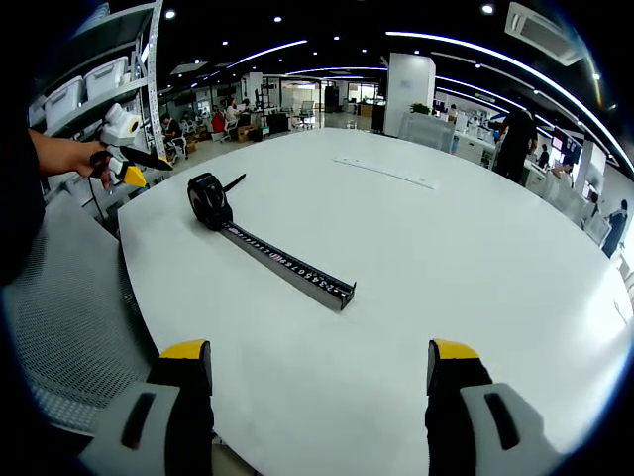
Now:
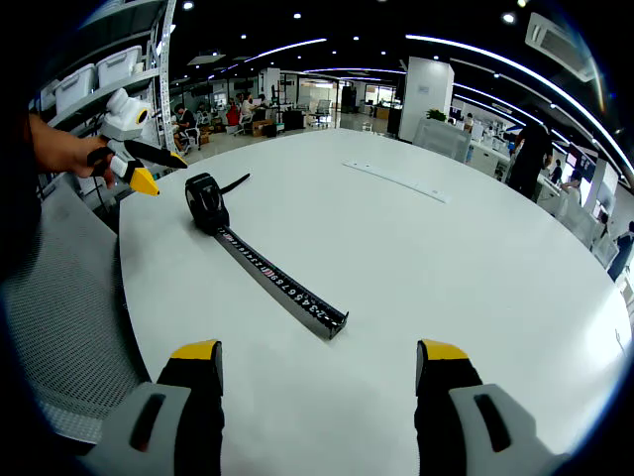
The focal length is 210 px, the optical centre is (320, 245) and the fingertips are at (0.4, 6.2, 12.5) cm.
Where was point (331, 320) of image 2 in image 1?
[340, 291]
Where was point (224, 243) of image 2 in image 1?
[230, 236]
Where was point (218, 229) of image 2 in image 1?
[223, 224]
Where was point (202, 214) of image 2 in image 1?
[207, 211]
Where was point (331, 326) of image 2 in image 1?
[341, 297]
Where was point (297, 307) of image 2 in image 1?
[308, 284]
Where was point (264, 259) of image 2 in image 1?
[270, 246]
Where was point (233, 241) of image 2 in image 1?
[239, 234]
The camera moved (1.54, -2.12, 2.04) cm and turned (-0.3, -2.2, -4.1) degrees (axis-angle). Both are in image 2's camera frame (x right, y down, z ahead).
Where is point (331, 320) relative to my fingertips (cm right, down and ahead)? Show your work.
In image 1: (340, 291)
Lens distortion: too large to triangulate
Estimated depth ≈ 18.6 cm
Right of the camera ≈ 1.0 cm
Down from the camera ≈ 7.0 cm
From the fingertips = (right, down, depth) − fingertips = (1.0, 7.0, 18.6) − (0.4, 6.2, 12.5) = (0.6, 0.8, 6.1) cm
Between the fingers? no
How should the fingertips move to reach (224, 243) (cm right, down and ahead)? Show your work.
In image 1: (230, 236)
Lens distortion: too large to triangulate
Estimated depth ≈ 27.5 cm
Right of the camera ≈ -13.6 cm
Down from the camera ≈ -0.3 cm
From the fingertips = (right, down, depth) − fingertips = (-13.6, -0.3, 27.5) − (0.4, 6.2, 12.5) = (-14.0, -6.5, 15.0) cm
Between the fingers? no
